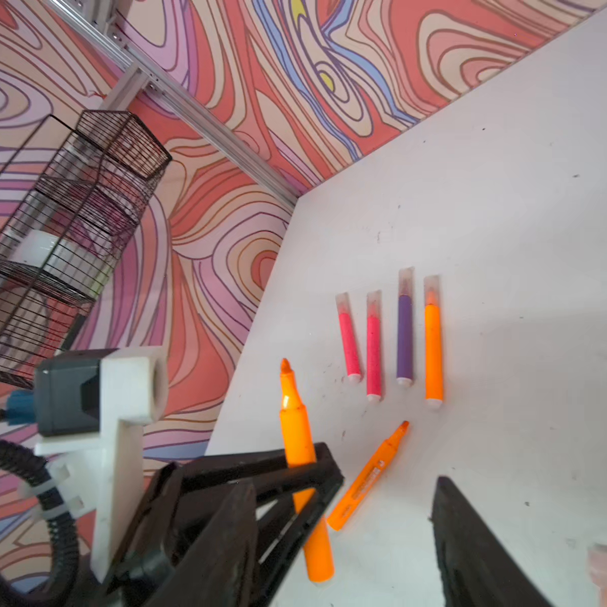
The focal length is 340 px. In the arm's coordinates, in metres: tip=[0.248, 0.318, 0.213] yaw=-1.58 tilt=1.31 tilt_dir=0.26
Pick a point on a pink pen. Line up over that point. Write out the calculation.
Pink pen: pixel (352, 361)
Where the gripper would land: (573, 564)
Offset right in the image ≈ -0.153 m
Offset up in the image ≈ 0.195 m
Image right, in the arm's axes = (cos(yaw), sin(yaw)) = (cos(-1.58), sin(-1.58)) = (-0.009, -1.000)
Image up, in the arm's axes = (-sin(yaw), cos(yaw)) = (1.000, -0.009)
Move = offset right · image right + offset up · image up = -0.153 · (-0.009, -1.000) + 0.195 · (1.000, -0.009) = (0.196, 0.151) m
New position = tip + move = (0.248, 0.318) + (0.196, 0.151) = (0.444, 0.469) m
Length of the move = √(0.196² + 0.151²) = 0.247 m
Already lined up (within 0.02 m)? 0.247 ≥ 0.02, so no
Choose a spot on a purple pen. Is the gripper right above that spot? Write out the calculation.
Purple pen: pixel (406, 281)
Where the gripper would land: (573, 564)
Offset right in the image ≈ -0.065 m
Offset up in the image ≈ 0.260 m
Image right, in the arm's axes = (cos(yaw), sin(yaw)) = (cos(-1.58), sin(-1.58)) = (-0.009, -1.000)
Image up, in the arm's axes = (-sin(yaw), cos(yaw)) = (1.000, -0.009)
Move = offset right · image right + offset up · image up = -0.065 · (-0.009, -1.000) + 0.260 · (1.000, -0.009) = (0.261, 0.063) m
New position = tip + move = (0.248, 0.318) + (0.261, 0.063) = (0.509, 0.381) m
Length of the move = √(0.261² + 0.063²) = 0.268 m
Lined up (within 0.02 m)? 0.268 ≥ 0.02, so no
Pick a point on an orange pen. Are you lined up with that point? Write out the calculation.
Orange pen: pixel (386, 451)
Where the gripper would land: (573, 564)
Offset right in the image ≈ -0.118 m
Offset up in the image ≈ 0.088 m
Image right, in the arm's axes = (cos(yaw), sin(yaw)) = (cos(-1.58), sin(-1.58)) = (-0.009, -1.000)
Image up, in the arm's axes = (-sin(yaw), cos(yaw)) = (1.000, -0.009)
Move = offset right · image right + offset up · image up = -0.118 · (-0.009, -1.000) + 0.088 · (1.000, -0.009) = (0.089, 0.117) m
New position = tip + move = (0.248, 0.318) + (0.089, 0.117) = (0.337, 0.435) m
Length of the move = √(0.089² + 0.117²) = 0.147 m
Lined up (within 0.02 m)? 0.147 ≥ 0.02, so no
